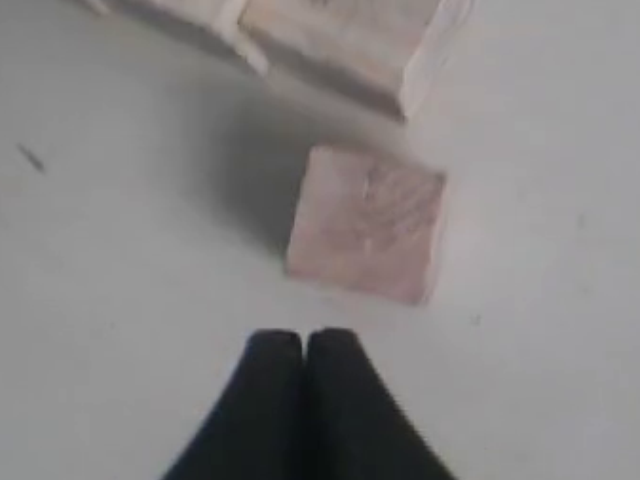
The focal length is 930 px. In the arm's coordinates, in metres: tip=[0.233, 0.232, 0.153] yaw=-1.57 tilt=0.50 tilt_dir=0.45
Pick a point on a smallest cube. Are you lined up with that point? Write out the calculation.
Smallest cube: at (367, 222)
Going straight down, the gripper lands at: (406, 314)
Error right in the picture ≈ -0.011 m
Error up in the picture ≈ 0.023 m
Picture right, in the arm's axes = (cos(yaw), sin(yaw)) = (cos(-1.57), sin(-1.57)) = (0.001, -1.000)
Picture up, in the arm's axes = (-sin(yaw), cos(yaw)) = (1.000, 0.001)
Move = error right × picture right + error up × picture up = -0.011 × (0.001, -1.000) + 0.023 × (1.000, 0.001) = (0.023, 0.011) m
New position = tip + move = (0.233, 0.232) + (0.023, 0.011) = (0.256, 0.243) m
Length of the move = √(0.023² + 0.011²) = 0.025 m
Lined up (within 0.02 m)? 0.025 ≥ 0.02, so no
